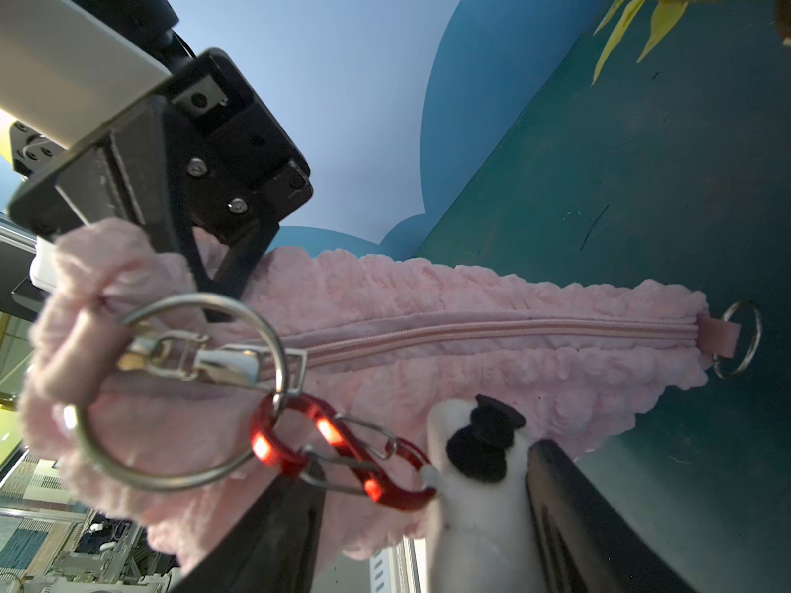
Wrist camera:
Measured against the claw, the red carabiner lies left.
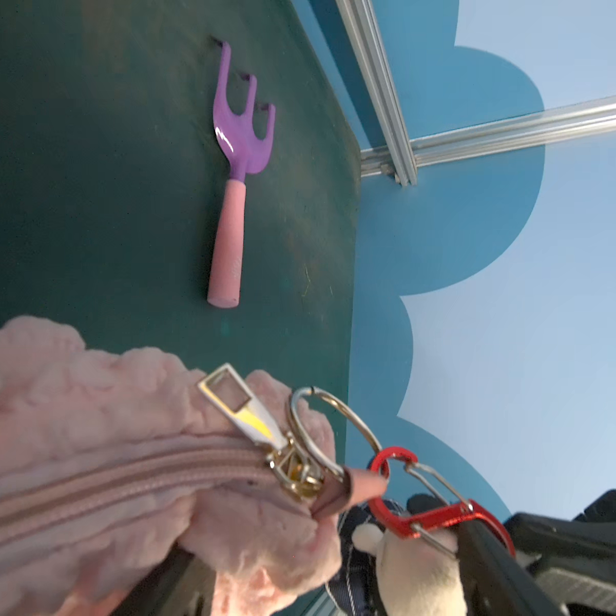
Measured against the claw, the toy fork at pixel (247, 150) lies left.
